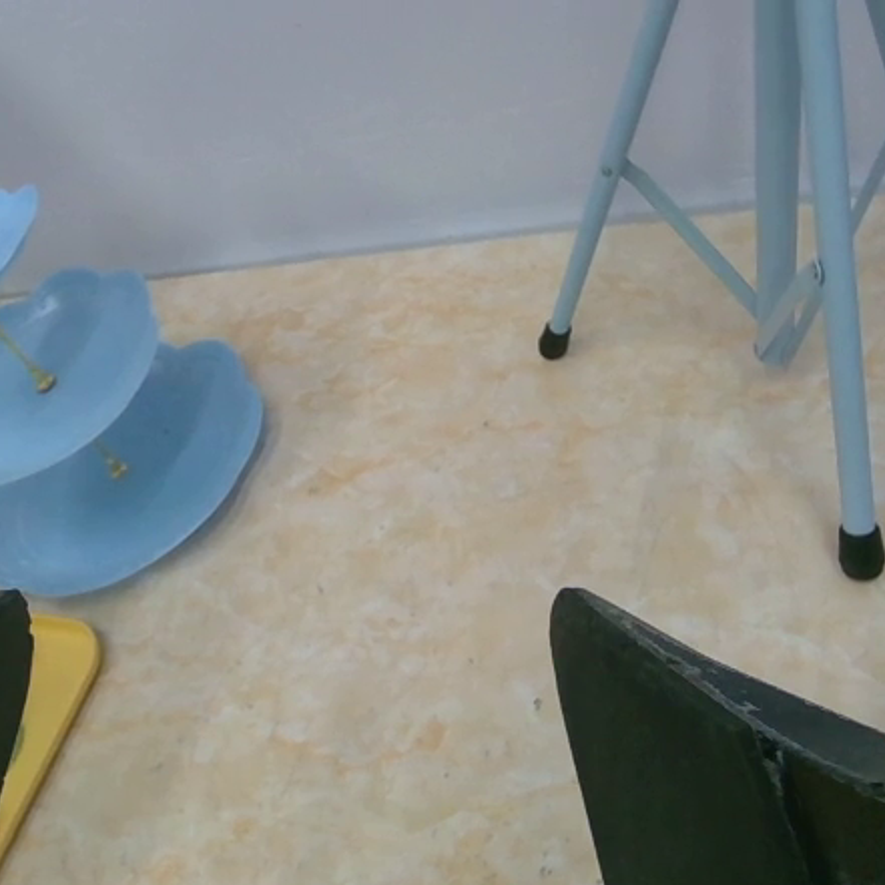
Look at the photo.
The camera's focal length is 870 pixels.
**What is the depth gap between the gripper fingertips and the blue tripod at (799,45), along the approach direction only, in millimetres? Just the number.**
262

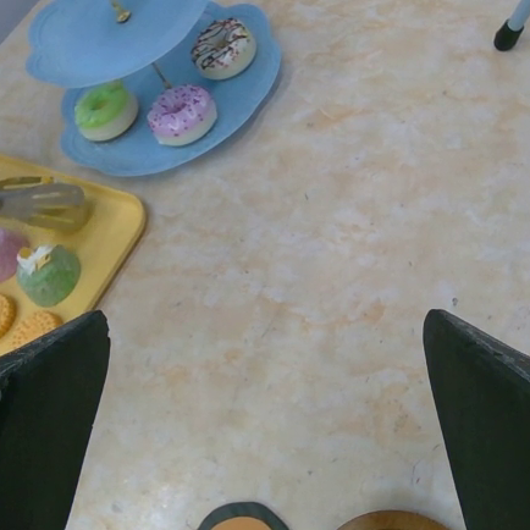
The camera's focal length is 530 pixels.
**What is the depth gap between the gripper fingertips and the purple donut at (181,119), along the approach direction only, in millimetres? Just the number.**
345

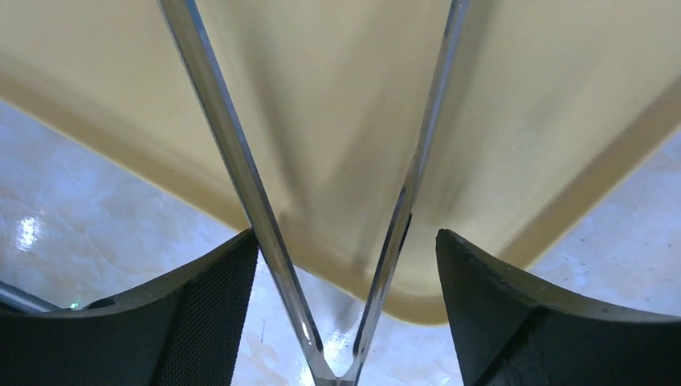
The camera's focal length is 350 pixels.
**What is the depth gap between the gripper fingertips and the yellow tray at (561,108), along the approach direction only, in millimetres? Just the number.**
29

